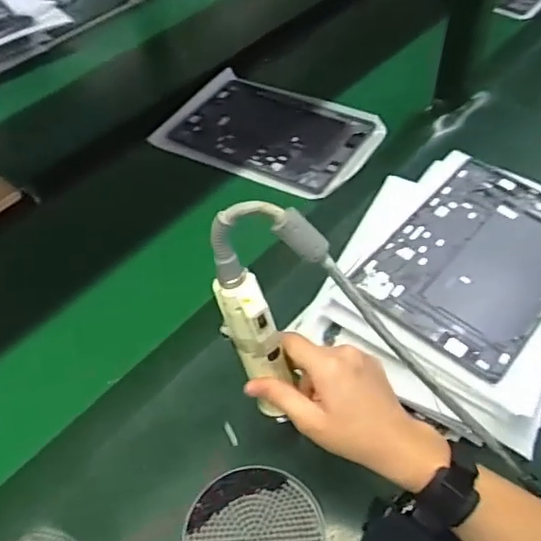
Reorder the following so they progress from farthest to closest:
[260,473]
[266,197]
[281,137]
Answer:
[281,137]
[266,197]
[260,473]

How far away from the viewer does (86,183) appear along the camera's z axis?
2.604 ft

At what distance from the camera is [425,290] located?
56.0 cm

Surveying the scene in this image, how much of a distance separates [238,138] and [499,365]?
1.598ft

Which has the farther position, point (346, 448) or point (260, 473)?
point (260, 473)

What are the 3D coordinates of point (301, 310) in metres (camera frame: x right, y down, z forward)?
(0.032, 0.042, 0.606)

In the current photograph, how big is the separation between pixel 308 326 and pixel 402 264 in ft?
0.372

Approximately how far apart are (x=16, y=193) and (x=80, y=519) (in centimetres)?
43.9

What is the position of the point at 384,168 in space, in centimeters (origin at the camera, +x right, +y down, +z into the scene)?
(14.6, -13.1, 74.6)

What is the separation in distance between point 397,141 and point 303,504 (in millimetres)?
493

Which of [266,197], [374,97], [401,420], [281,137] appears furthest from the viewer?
[374,97]

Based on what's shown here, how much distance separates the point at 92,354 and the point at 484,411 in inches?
15.09

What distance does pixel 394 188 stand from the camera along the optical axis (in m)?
0.693

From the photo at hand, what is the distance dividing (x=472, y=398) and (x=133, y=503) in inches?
12.21

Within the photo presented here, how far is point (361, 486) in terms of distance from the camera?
0.496 metres

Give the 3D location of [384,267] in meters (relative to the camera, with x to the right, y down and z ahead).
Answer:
(0.115, -0.003, 0.586)

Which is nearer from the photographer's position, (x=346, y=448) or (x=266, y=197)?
(x=346, y=448)

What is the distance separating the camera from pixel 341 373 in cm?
43.1

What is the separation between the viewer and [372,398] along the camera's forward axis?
1.401 feet

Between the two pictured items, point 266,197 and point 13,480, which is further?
point 266,197

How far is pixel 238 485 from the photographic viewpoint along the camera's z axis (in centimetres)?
50.0

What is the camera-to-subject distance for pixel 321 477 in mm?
516

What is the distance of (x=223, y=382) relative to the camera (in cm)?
55.2
